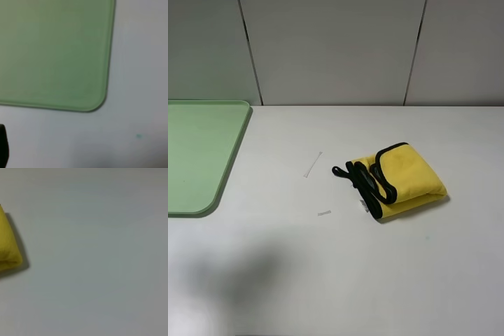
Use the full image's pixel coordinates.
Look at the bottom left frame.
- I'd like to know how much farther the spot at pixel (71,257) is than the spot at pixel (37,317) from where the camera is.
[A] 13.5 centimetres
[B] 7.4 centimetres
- [B] 7.4 centimetres
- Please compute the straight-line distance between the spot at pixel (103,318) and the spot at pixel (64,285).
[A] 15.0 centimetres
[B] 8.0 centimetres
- [B] 8.0 centimetres
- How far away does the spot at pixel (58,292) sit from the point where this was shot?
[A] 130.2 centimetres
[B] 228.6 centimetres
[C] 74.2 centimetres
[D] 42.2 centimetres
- [D] 42.2 centimetres
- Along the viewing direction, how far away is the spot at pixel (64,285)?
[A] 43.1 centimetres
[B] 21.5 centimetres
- [A] 43.1 centimetres
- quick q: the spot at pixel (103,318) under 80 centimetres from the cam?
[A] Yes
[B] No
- [A] Yes
